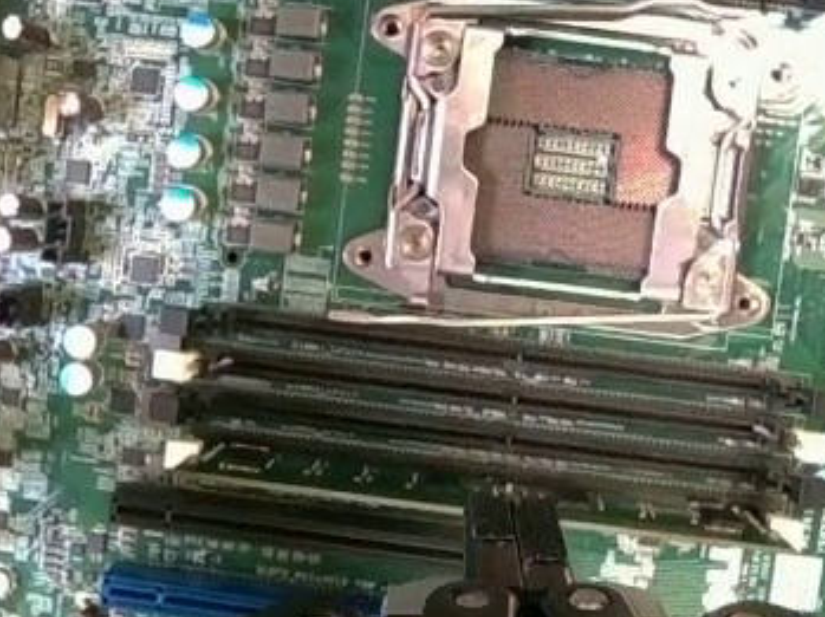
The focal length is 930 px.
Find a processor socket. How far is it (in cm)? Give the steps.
Pixel: (573, 140)
Opposite edges: (399, 159), (749, 163)
Apparent span = √((749 − 399)² + (163 − 159)²) = 350 px
True span ≈ 8.2 cm
Depth = focal length × true span ÷ apparent span = 930 × 8.2 ÷ 350 = 21.8 cm
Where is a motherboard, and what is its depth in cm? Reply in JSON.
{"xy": [620, 152], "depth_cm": 22.1}
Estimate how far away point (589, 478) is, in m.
0.224
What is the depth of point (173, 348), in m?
0.225
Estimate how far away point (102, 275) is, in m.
0.230
